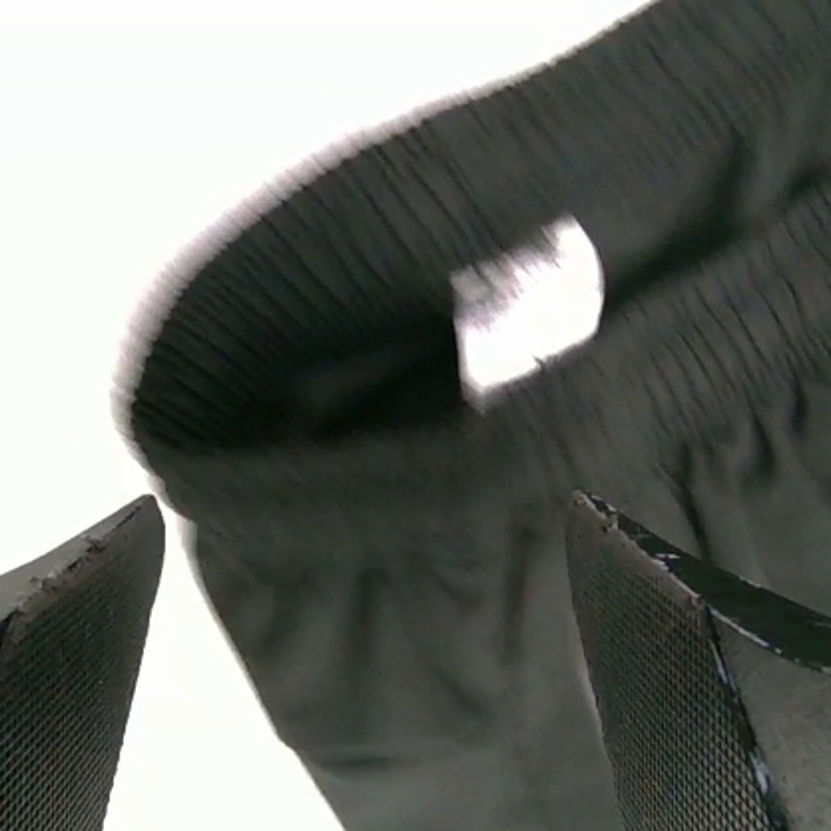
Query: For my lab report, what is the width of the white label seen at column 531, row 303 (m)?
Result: Around 0.029 metres, I'd say.
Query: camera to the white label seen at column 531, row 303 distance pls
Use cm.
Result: 19.8 centimetres from the camera.
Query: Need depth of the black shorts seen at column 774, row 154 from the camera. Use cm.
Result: I'd say 20.1 centimetres.
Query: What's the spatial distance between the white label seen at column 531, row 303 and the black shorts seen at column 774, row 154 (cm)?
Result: ~7.6 centimetres
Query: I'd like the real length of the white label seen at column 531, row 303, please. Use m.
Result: Looks like 0.041 metres.
